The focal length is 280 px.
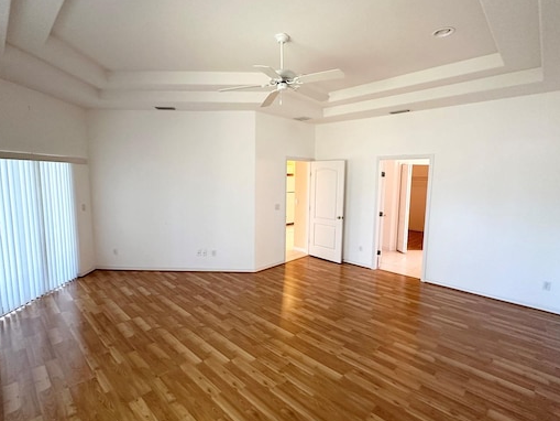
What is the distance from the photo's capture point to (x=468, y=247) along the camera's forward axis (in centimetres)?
439

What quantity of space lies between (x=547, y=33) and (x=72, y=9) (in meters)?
3.87

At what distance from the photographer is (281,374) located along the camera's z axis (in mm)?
2495

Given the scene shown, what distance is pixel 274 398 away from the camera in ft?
7.28

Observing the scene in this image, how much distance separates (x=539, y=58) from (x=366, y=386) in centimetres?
364

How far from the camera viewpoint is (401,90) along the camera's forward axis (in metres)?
4.11

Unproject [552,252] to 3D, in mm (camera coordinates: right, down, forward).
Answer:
(3508, 544, 3725)

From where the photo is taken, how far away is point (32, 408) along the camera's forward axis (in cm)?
206

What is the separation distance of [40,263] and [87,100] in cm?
247

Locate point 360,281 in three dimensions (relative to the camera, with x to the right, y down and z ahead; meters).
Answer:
(1.35, 1.20, 4.83)

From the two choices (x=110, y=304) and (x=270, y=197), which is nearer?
(x=110, y=304)

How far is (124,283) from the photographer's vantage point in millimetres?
4456

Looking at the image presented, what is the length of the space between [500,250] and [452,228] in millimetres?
652

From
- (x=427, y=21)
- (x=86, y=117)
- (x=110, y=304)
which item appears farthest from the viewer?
(x=86, y=117)

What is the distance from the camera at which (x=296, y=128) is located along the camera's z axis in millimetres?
5650

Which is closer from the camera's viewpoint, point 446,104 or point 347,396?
point 347,396

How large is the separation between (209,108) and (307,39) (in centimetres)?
222

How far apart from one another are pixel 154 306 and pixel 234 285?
122cm

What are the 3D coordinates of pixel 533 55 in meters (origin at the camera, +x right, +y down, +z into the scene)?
(2.54, -1.56, 2.88)

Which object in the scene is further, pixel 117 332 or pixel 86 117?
pixel 86 117

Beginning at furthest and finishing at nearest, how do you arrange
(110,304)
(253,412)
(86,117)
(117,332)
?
(86,117), (110,304), (117,332), (253,412)

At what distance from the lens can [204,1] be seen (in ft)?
7.60

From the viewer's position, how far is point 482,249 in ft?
14.0
